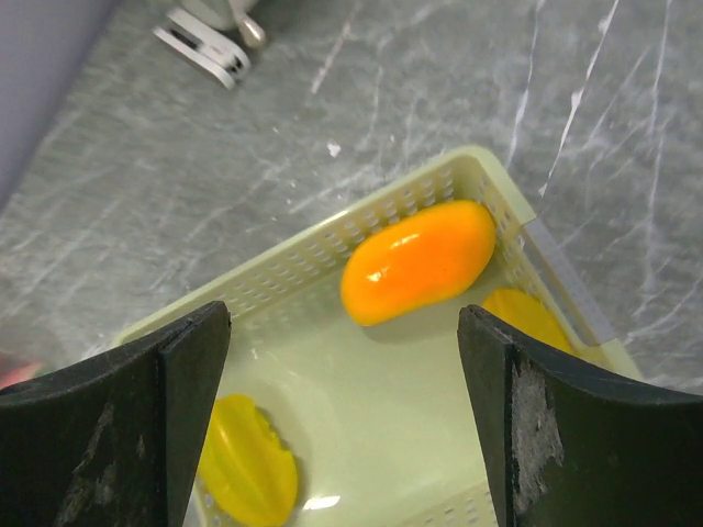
- TCP lateral offset to the orange mango at (x=425, y=258) (meters): right: 0.048
- TCP to the orange mango at (x=425, y=258) along tool axis (meters): 0.108
- the tray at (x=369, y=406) distance (gripper tips) (meters): 0.204
